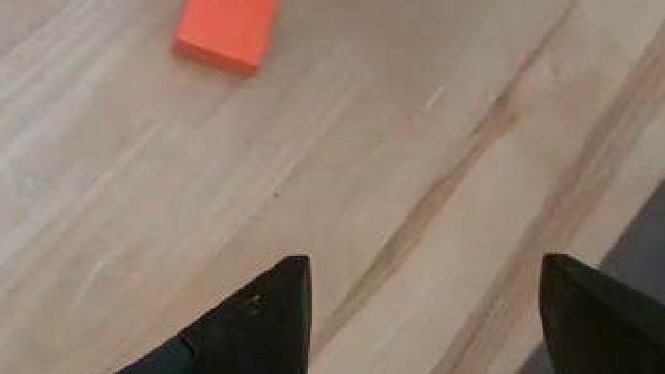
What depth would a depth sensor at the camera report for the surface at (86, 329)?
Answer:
Maybe 191 millimeters.
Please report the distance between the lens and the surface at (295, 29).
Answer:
Around 232 millimeters.
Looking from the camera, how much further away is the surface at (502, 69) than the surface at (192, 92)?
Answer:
Close to 51 millimeters.
